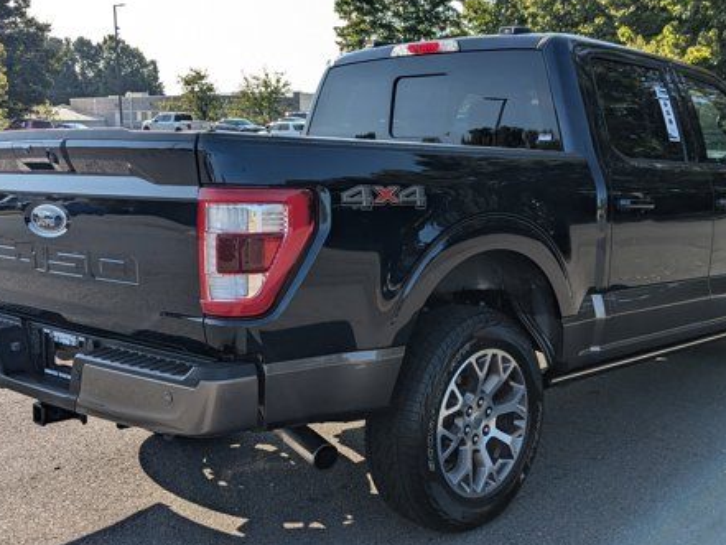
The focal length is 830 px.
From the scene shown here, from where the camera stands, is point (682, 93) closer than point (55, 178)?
No

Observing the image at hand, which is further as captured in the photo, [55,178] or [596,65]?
[596,65]

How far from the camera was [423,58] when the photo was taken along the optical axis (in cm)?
439

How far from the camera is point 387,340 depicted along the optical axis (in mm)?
2997

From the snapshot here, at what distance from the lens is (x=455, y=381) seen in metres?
3.24

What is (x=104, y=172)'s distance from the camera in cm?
298

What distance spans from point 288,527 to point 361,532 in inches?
11.6

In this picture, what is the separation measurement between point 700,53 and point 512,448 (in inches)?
1146

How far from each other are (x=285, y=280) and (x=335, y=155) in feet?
1.48

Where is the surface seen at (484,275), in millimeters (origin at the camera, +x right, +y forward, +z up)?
(512, 3465, -14)

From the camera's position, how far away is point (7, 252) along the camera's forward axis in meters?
3.48

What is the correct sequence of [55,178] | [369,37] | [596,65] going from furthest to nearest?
[369,37] → [596,65] → [55,178]

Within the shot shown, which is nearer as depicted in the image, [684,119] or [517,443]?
[517,443]

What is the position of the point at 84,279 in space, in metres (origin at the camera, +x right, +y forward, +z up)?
(-1.01, 3.12, -0.02)

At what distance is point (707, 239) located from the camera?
14.7 ft

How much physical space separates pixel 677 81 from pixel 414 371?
256 centimetres

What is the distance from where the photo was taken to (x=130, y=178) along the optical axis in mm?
2880

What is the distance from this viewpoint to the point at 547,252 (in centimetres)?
353

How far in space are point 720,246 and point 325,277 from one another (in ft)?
9.26

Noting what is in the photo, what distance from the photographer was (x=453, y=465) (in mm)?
3328

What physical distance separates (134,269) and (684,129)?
10.1 feet

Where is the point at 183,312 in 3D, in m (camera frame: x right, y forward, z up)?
(-0.59, 2.80, -0.13)

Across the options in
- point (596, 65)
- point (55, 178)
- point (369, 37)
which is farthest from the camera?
point (369, 37)
